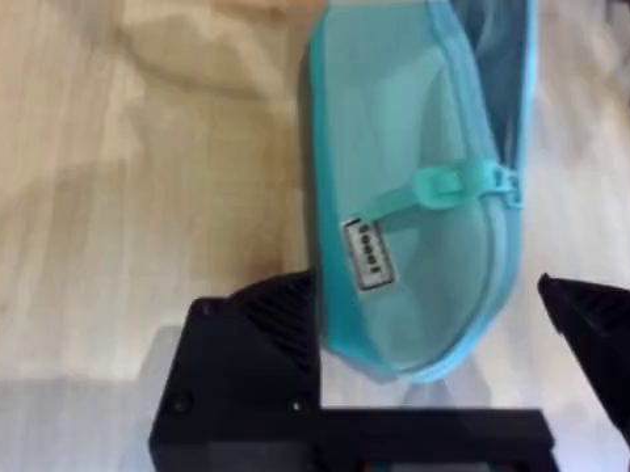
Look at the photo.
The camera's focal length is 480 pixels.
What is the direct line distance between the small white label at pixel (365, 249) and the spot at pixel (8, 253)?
0.150m
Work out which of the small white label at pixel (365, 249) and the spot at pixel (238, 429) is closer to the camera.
the spot at pixel (238, 429)
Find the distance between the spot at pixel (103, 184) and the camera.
0.222m
